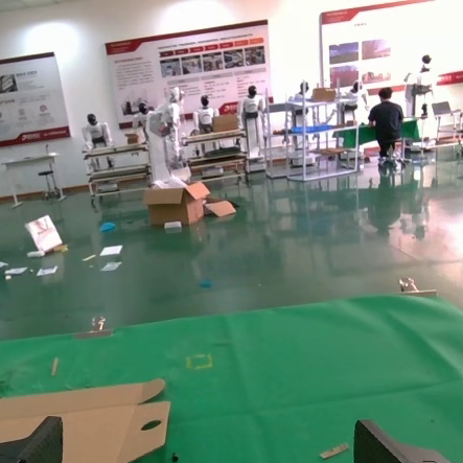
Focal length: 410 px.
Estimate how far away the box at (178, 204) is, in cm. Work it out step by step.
Actual span ≈ 61.5 cm
Edges: (149, 208), (203, 202)
Span in pixels = √((203 − 149)² + (208 − 202)²) = 54 px
Depth = focal length × actual span ÷ span in pixels = 410 × 61.5 ÷ 54 = 466.9 cm
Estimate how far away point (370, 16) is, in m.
5.875
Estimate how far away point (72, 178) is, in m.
6.777
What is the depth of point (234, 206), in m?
5.216
